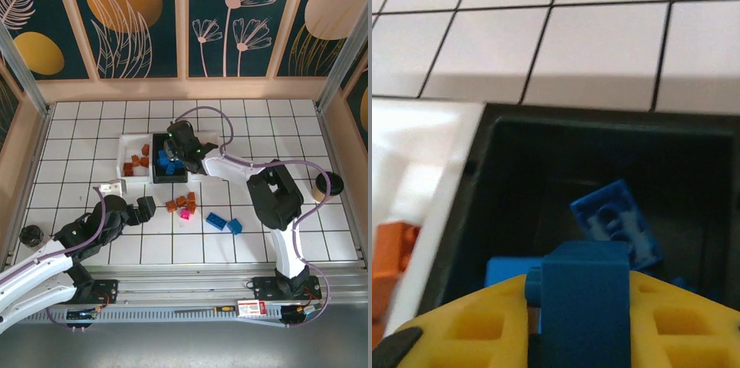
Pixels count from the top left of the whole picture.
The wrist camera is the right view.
required lateral move for the black tray at (611, 117) = right
the dark blue brick at (584, 297) from gripper fingertips = 2.8 cm
approach-axis distance from fingertips to the black tray at (611, 117) = 6.7 cm
